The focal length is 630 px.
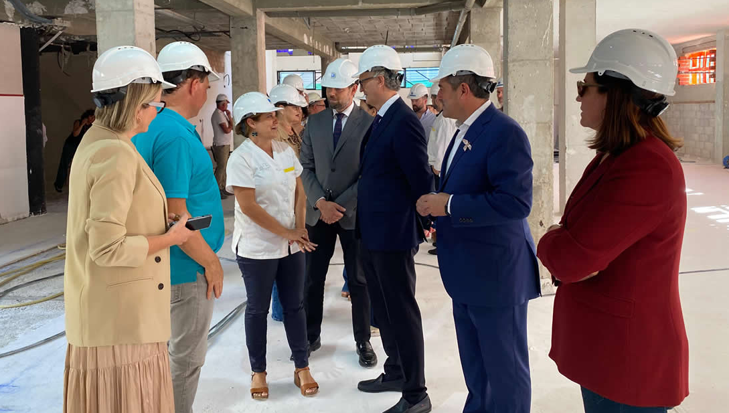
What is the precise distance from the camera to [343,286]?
6.11m

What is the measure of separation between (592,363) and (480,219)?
2.77ft

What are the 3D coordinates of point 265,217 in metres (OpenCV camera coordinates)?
(-0.56, 0.06, 3.57)

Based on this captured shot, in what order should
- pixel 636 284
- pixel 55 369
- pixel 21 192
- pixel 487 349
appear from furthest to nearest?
pixel 21 192 > pixel 55 369 > pixel 487 349 > pixel 636 284

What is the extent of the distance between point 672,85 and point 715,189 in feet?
43.4

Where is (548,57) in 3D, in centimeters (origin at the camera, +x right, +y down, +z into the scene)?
(174, -141, 601)

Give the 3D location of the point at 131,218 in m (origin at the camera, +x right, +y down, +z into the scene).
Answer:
(-0.81, 0.04, 2.19)

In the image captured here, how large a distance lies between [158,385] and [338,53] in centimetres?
1968

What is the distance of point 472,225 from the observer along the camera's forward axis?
103 inches

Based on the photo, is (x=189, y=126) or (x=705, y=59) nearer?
(x=189, y=126)

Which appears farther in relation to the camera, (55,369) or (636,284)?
(55,369)

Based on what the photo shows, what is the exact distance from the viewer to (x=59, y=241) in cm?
875

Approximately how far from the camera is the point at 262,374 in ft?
12.4

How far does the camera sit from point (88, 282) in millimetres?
2131

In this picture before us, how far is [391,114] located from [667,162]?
1.83m

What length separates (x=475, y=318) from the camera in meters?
2.68

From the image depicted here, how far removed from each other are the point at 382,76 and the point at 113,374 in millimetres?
2086

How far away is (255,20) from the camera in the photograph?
1142 cm

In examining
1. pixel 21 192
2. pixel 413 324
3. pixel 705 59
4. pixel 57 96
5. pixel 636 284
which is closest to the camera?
pixel 636 284

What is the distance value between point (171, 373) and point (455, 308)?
136cm

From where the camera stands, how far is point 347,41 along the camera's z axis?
20.3m

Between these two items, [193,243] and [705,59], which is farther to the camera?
[705,59]

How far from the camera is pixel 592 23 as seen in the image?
872cm
